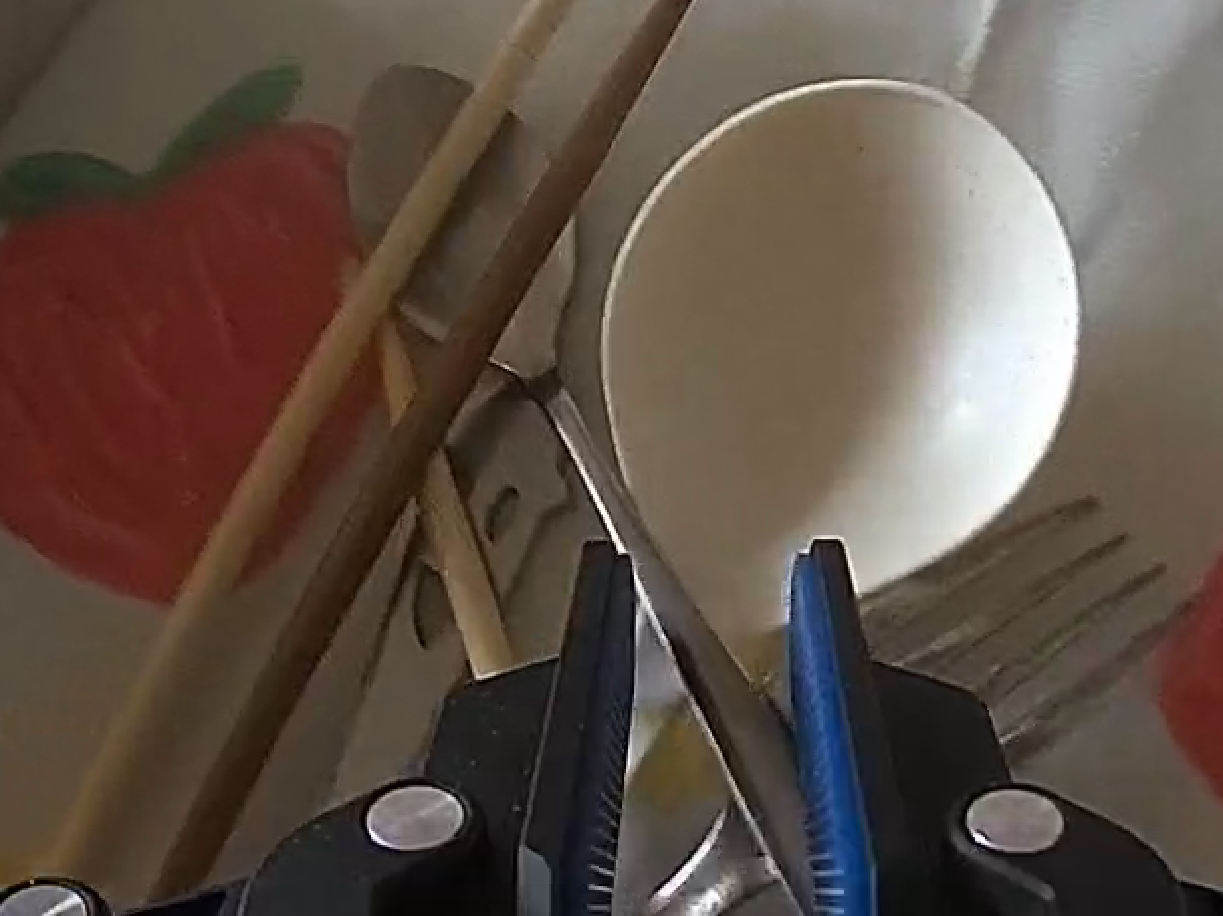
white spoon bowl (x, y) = (x=839, y=320)
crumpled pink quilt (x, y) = can't see any crumpled pink quilt
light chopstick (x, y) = (x=403, y=260)
